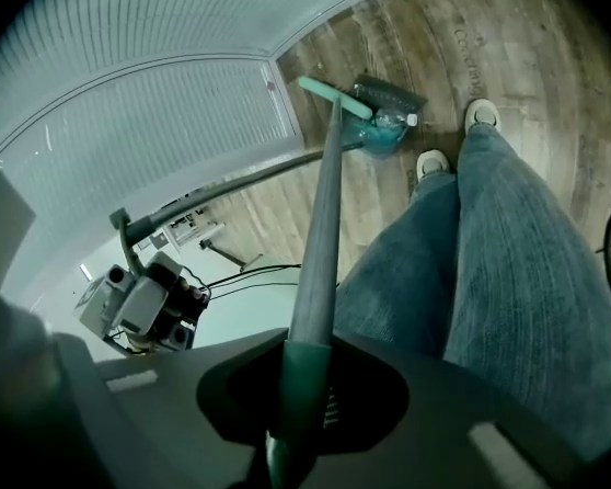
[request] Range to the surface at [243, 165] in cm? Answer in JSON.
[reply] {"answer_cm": 55.9}
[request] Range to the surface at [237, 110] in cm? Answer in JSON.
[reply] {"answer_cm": 50.8}
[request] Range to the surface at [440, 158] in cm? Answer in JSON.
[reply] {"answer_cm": 38.1}
